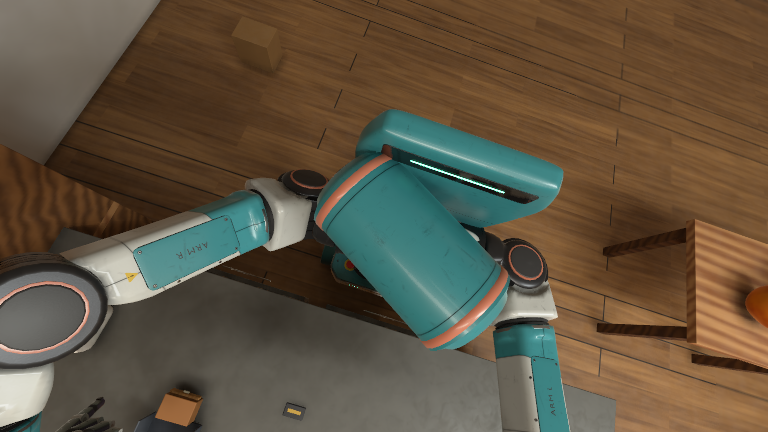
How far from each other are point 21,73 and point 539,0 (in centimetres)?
278.3

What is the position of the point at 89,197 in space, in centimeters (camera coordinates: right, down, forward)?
(-70.8, -4.4, 78.4)

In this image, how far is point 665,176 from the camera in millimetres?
1942

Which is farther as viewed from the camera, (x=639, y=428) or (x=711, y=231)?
(x=639, y=428)

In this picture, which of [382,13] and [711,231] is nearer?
[711,231]

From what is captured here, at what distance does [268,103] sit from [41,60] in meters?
0.868

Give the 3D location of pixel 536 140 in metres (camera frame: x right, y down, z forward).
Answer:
(0.879, -0.435, 1.881)

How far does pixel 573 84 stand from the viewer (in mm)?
2042

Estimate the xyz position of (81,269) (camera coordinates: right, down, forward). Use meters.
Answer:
(-0.298, 0.053, 0.322)

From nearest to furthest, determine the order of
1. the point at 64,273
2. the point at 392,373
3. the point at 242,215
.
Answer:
the point at 64,273, the point at 242,215, the point at 392,373

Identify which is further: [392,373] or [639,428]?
[639,428]

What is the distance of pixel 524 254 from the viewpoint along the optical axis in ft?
1.825

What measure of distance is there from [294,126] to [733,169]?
2.670 m

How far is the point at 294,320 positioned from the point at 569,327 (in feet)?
4.681

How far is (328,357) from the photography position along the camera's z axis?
745mm

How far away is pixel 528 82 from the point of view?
199.4cm

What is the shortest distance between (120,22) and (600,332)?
2.786 meters

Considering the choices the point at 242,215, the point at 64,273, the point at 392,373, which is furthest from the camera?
the point at 392,373

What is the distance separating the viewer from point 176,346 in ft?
2.323

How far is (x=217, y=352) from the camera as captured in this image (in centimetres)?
71.6

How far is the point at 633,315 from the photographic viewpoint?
1.662 metres

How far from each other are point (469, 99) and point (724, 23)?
2.234 m

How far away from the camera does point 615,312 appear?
165.2 cm
